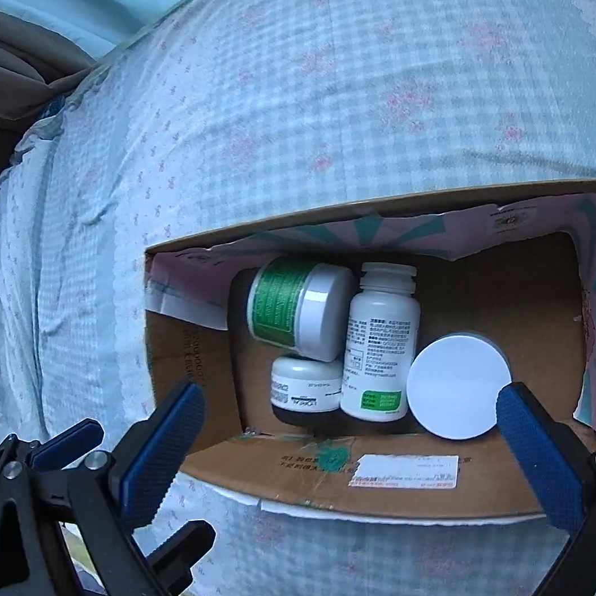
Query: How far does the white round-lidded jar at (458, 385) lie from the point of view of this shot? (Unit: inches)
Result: 7.9 in
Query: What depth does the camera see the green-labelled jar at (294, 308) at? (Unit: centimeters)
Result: 21.3 cm
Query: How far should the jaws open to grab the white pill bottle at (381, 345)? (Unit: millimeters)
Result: 45 mm
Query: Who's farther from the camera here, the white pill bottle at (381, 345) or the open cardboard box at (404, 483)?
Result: The white pill bottle
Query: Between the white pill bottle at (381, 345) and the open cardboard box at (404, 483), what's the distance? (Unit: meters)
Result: 0.087 m
